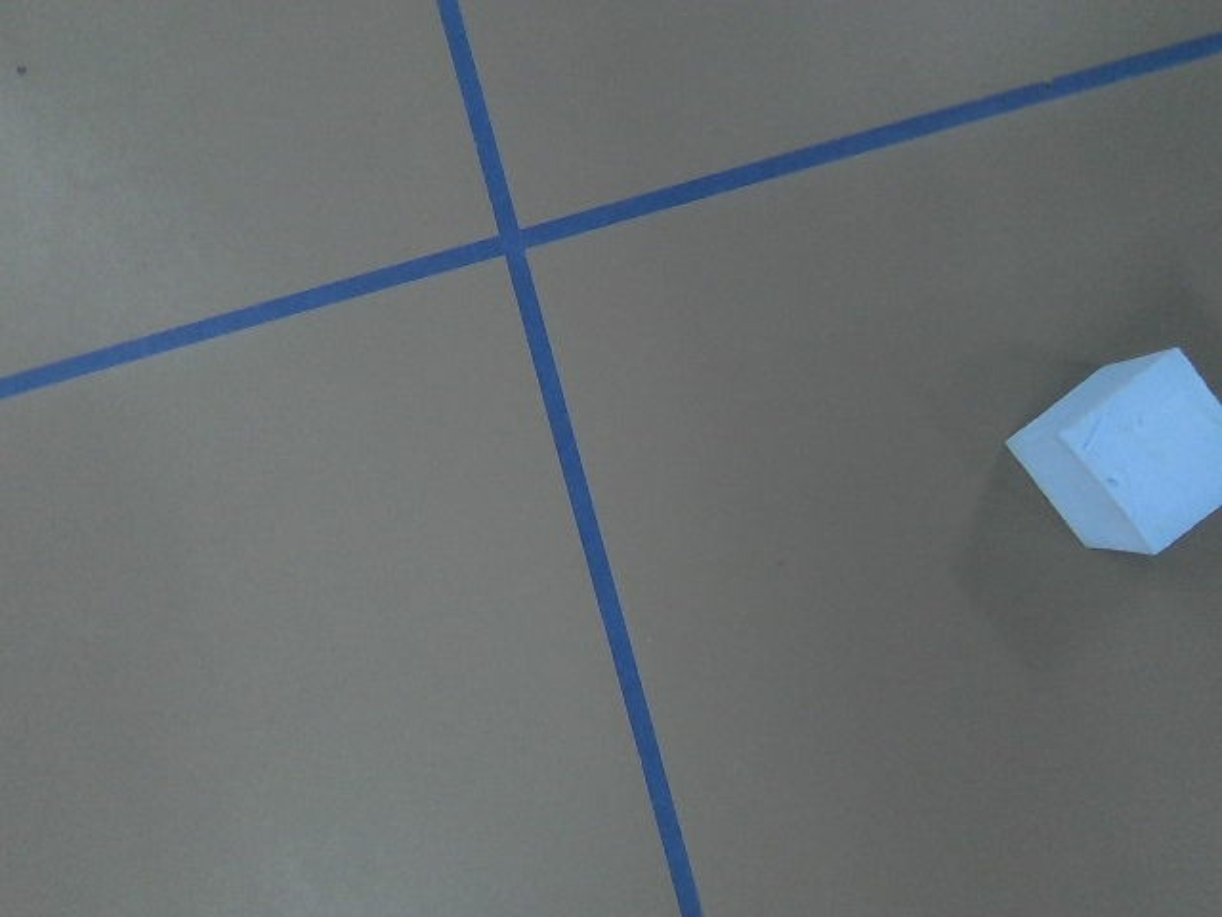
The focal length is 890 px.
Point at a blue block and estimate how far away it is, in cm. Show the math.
Location: (1127, 453)
Edge pixels: (1083, 384), (1192, 526)
Size in the image = √((1192 - 1083)² + (526 - 384)²) = 179 px
Physical size ≈ 7.5 cm
Depth = focal length × physical size / size in the image = 890 × 7.5 / 179 = 37.3 cm
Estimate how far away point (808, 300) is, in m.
0.423
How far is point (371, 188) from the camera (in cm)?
43.0
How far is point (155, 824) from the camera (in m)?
0.427
